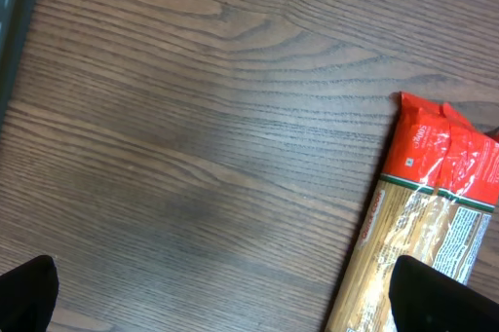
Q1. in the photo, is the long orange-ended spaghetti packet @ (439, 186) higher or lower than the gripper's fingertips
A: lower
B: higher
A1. B

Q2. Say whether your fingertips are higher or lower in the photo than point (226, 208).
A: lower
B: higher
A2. A

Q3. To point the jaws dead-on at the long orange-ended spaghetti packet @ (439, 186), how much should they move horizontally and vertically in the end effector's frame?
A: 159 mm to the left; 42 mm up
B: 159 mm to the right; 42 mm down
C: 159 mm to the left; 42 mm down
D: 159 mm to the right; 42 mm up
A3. B

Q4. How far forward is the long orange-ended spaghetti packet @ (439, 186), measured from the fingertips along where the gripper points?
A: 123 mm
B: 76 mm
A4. A

